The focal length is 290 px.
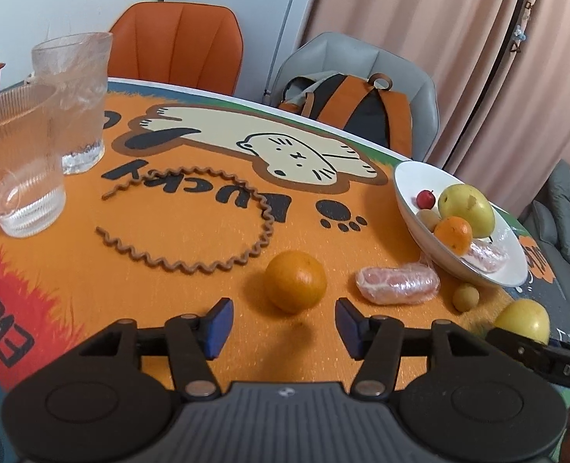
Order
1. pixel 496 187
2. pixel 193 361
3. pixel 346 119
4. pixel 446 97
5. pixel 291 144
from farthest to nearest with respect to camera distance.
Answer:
pixel 496 187, pixel 446 97, pixel 346 119, pixel 291 144, pixel 193 361

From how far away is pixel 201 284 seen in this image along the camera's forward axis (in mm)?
182

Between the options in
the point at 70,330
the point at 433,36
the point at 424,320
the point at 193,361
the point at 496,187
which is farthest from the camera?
the point at 496,187

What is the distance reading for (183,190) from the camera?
24.3 cm

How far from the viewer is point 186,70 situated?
816 millimetres

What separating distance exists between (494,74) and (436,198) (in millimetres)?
1425

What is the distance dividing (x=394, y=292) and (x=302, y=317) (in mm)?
71

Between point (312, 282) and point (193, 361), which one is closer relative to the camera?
point (193, 361)

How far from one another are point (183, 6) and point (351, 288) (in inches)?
40.91

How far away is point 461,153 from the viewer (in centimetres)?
138.8

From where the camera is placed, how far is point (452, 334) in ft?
0.27

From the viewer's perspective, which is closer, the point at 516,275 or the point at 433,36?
the point at 516,275

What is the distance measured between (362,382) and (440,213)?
0.30 m

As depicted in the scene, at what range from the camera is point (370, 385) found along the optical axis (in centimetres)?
6.1

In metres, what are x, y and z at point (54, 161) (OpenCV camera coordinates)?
(-0.172, -0.053, 0.160)

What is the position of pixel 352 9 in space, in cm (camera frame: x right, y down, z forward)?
(32.8, -107.8, 106.4)

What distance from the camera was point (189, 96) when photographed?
409mm

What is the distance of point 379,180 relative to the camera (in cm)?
36.0

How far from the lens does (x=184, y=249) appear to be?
0.648ft

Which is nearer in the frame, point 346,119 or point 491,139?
point 346,119

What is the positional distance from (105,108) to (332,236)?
1.171ft

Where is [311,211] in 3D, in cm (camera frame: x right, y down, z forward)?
(2.5, -1.9, 27.0)

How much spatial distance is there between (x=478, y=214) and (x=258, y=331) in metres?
0.26
